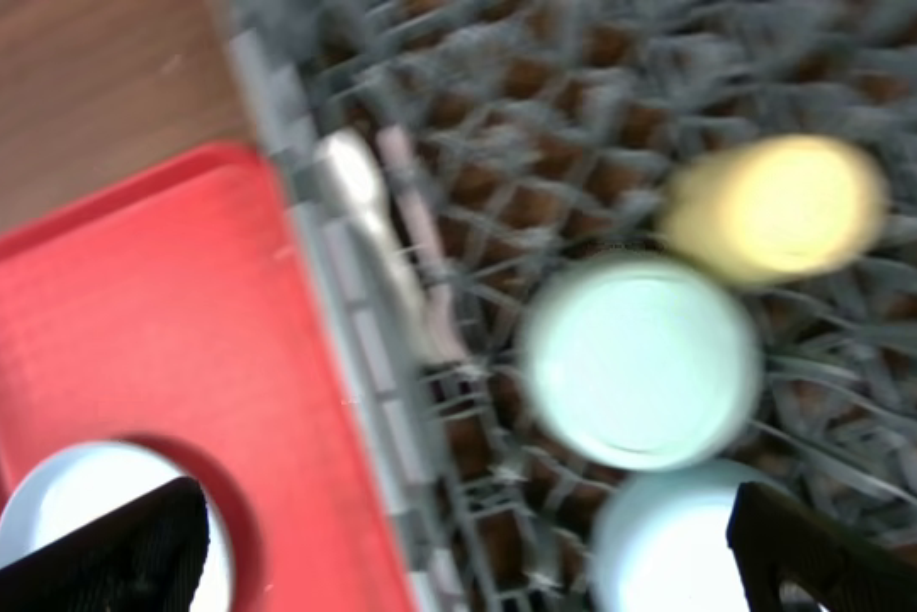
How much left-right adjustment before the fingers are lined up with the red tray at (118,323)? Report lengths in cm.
About 25.8 cm to the left, I think.
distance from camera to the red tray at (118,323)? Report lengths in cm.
40.0 cm from the camera.
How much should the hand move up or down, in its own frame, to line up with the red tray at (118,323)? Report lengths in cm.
It's 10.8 cm down.
